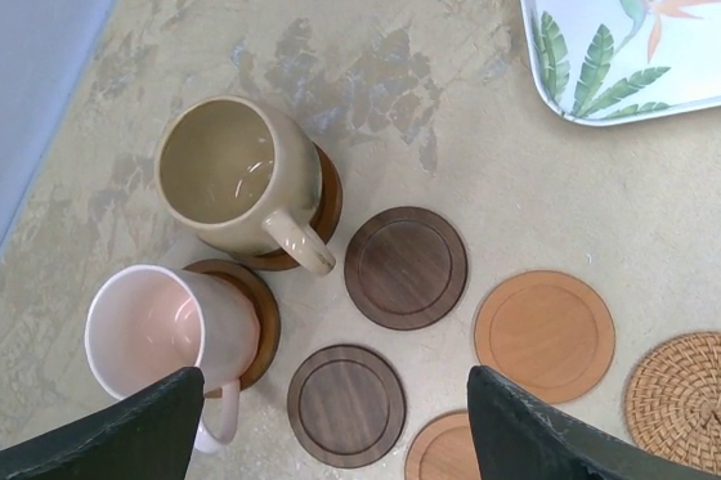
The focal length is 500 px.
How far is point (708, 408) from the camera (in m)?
0.310
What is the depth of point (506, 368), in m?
0.341
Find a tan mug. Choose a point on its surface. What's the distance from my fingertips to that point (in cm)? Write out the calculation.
Where the fingertips would meet: pixel (334, 379), depth: about 14.8 cm
Tan mug: pixel (240, 167), depth: about 37.1 cm
Ahead = object depth - fingertip depth = 37.1 - 14.8 = 22.3 cm
Right of the fingertips: about -8.2 cm
Down from the fingertips: about -11.9 cm
Distance = sqrt(ahead^2 + right^2 + down^2) = sqrt(22.3^2 + (-8.2)^2 + (-11.9)^2) = 26.6 cm
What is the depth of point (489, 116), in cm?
36.0
